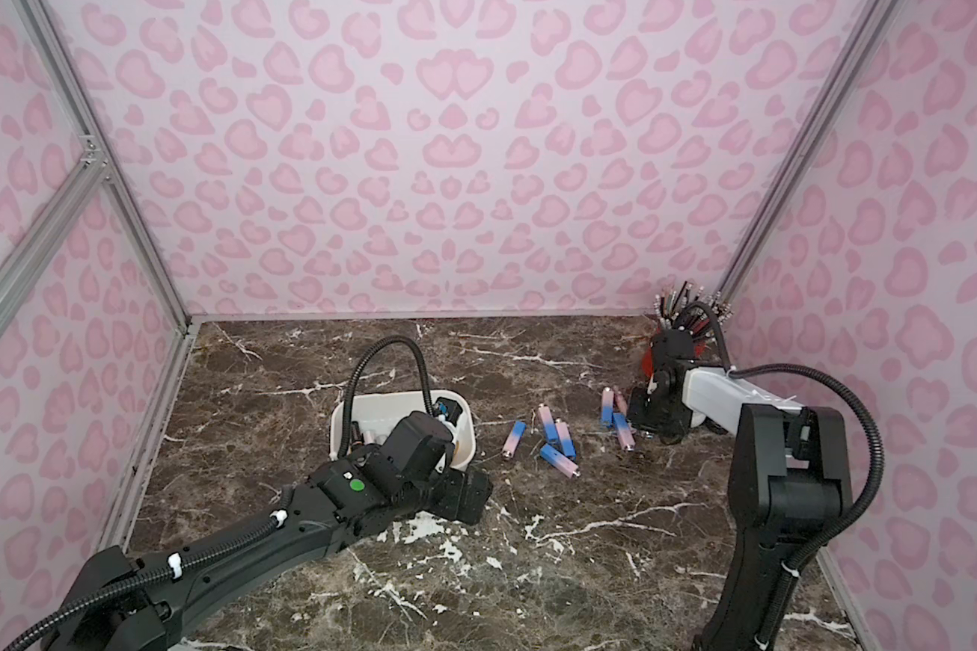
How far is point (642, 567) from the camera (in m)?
0.884
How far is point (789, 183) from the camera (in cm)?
99.8
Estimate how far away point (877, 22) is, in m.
0.797
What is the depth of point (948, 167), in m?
0.736
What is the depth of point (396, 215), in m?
1.086
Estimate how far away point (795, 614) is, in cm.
83.6
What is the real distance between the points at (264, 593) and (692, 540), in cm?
68.8
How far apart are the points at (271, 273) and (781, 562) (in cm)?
100.4
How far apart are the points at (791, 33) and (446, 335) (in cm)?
76.2
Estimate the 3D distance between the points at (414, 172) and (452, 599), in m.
0.735
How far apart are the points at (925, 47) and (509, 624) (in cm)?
99.2
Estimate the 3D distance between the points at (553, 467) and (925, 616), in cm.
53.8
